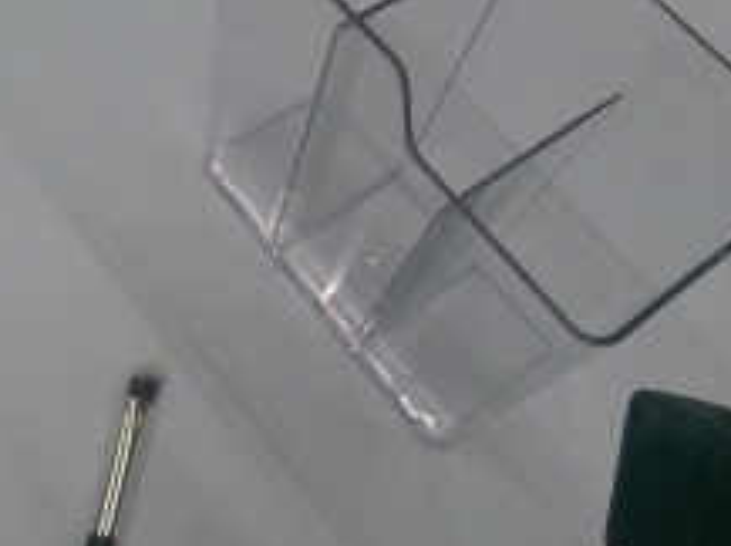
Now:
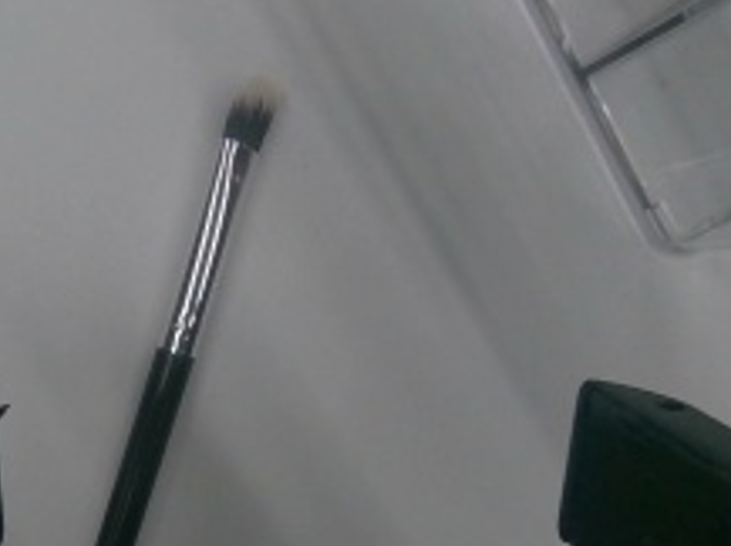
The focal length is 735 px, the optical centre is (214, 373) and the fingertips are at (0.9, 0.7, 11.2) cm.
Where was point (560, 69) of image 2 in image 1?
[340, 345]
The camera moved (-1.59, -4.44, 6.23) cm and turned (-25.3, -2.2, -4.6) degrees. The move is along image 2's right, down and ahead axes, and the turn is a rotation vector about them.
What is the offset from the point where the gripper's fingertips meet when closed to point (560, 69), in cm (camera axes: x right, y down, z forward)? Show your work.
In image 1: (340, 345)
Lens distortion: small
Corrected for the turn = (340, 345) rotated by (25.3, 2.2, 4.6) degrees = (404, 3)
Disparity in x = 404 - 560 = -156 px
Pixels from centre = 404 - 214 = 190 px
Depth = (focal length * move right - pixels from centre * move ahead) / disparity = (735 * (-1.59) - 190 * 6.23) / (-156) = (-1168.65 - 1183.7) / (-156) = -2352.35 / (-156) = 15.1 cm
Right of the camera = (x - centre x) * depth / focal length = (560 - 214) * 15.1 / 735 = 7.1 cm
Down from the camera = (y - centre y) * depth / focal length = (69 - 373) * 15.1 / 735 = -6.2 cm
Offset = (right, down, depth) - fingertips = (7.1, -6.2, 15.1) - (0.9, 0.7, 11.2) = (6.2, -6.9, 3.9) cm
Between the fingers? no
